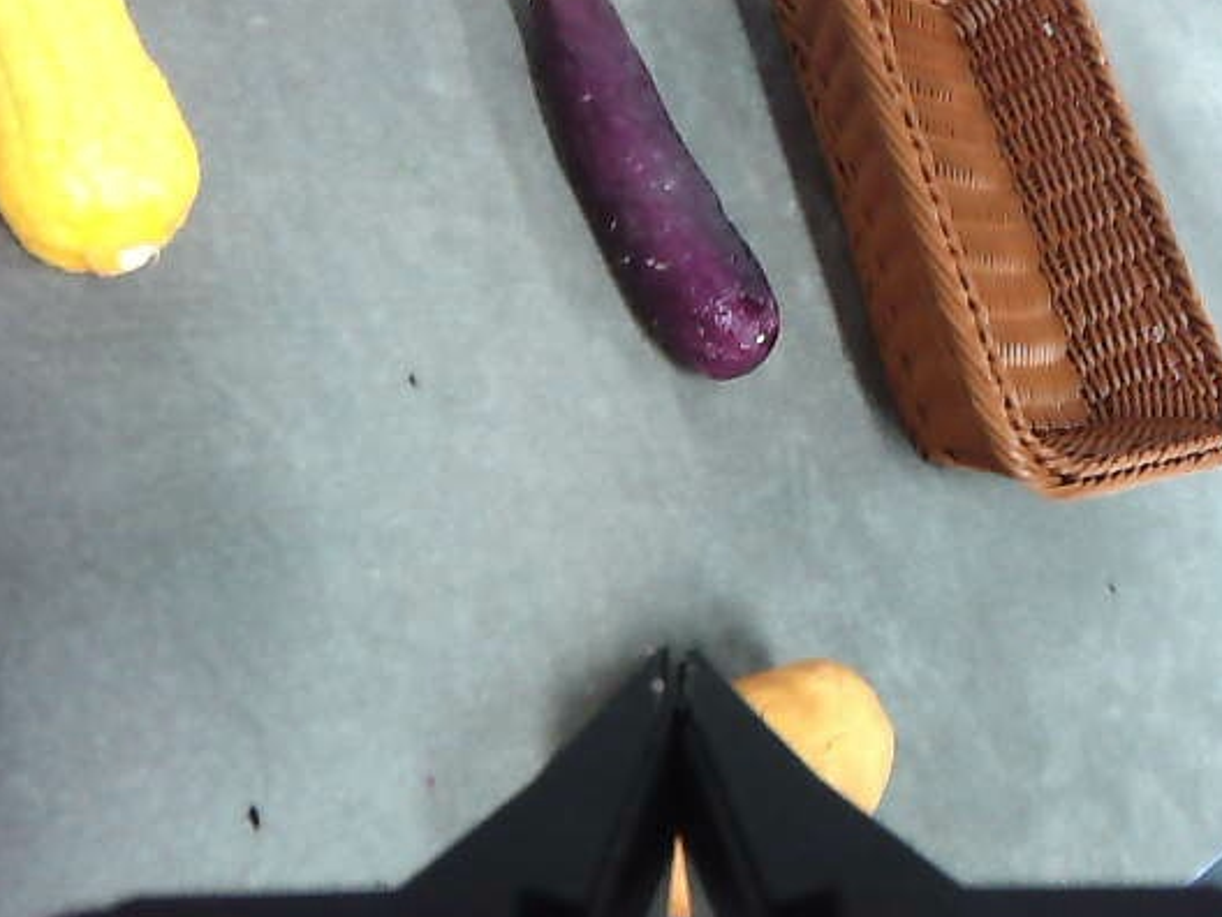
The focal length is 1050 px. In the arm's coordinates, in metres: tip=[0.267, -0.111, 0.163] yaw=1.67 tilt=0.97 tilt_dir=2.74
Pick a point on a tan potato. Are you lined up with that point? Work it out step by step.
Tan potato: at (820, 702)
Where the gripper would land if lowered vertically: (300, 826)
Offset right in the image ≈ 0.118 m
Offset up in the image ≈ 0.034 m
Image right, in the arm's axes = (cos(yaw), sin(yaw)) = (cos(1.67), sin(1.67)) = (-0.099, 0.995)
Image up, in the arm's axes = (-sin(yaw), cos(yaw)) = (-0.995, -0.099)
Move = offset right × image right + offset up × image up = 0.118 × (-0.099, 0.995) + 0.034 × (-0.995, -0.099) = (-0.046, 0.114) m
Target = tip + move = (0.267, -0.111) + (-0.046, 0.114) = (0.221, 0.003) m
Distance to move = √((-0.046)² + 0.114²) = 0.123 m
Lined up (within 0.02 m)? 0.123 ≥ 0.02, so no
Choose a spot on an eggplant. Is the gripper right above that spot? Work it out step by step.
Eggplant: at (690, 276)
Where the gripper would land if lowered vertically: (300, 826)
Offset right in the image ≈ 0.086 m
Offset up in the image ≈ 0.171 m
Image right, in the arm's axes = (cos(yaw), sin(yaw)) = (cos(1.67), sin(1.67)) = (-0.099, 0.995)
Image up, in the arm's axes = (-sin(yaw), cos(yaw)) = (-0.995, -0.099)
Move = offset right × image right + offset up × image up = 0.086 × (-0.099, 0.995) + 0.171 × (-0.995, -0.099) = (-0.179, 0.069) m
Target = tip + move = (0.267, -0.111) + (-0.179, 0.069) = (0.088, -0.042) m
Distance to move = √((-0.179)² + 0.069²) = 0.192 m
Lined up (within 0.02 m)? 0.192 ≥ 0.02, so no
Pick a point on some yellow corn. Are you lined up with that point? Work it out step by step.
Yellow corn: at (89, 160)
Where the gripper would land if lowered vertically: (300, 826)
Offset right in the image ≈ -0.078 m
Offset up in the image ≈ 0.124 m
Image right, in the arm's axes = (cos(yaw), sin(yaw)) = (cos(1.67), sin(1.67)) = (-0.099, 0.995)
Image up, in the arm's axes = (-sin(yaw), cos(yaw)) = (-0.995, -0.099)
Move = offset right × image right + offset up × image up = -0.078 × (-0.099, 0.995) + 0.124 × (-0.995, -0.099) = (-0.116, -0.090) m
Target = tip + move = (0.267, -0.111) + (-0.116, -0.090) = (0.151, -0.201) m
Distance to move = √((-0.116)² + (-0.090)²) = 0.147 m
Lined up (within 0.02 m)? 0.147 ≥ 0.02, so no
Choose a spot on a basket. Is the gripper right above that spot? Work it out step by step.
Basket: at (1044, 339)
Where the gripper would land if lowered vertically: (300, 826)
Offset right in the image ≈ 0.318 m
Offset up in the image ≈ 0.249 m
Image right, in the arm's axes = (cos(yaw), sin(yaw)) = (cos(1.67), sin(1.67)) = (-0.099, 0.995)
Image up, in the arm's axes = (-sin(yaw), cos(yaw)) = (-0.995, -0.099)
Move = offset right × image right + offset up × image up = 0.318 × (-0.099, 0.995) + 0.249 × (-0.995, -0.099) = (-0.279, 0.292) m
Target = tip + move = (0.267, -0.111) + (-0.279, 0.292) = (-0.012, 0.181) m
Distance to move = √((-0.279)² + 0.292²) = 0.404 m
Lined up (within 0.02 m)? 0.404 ≥ 0.02, so no
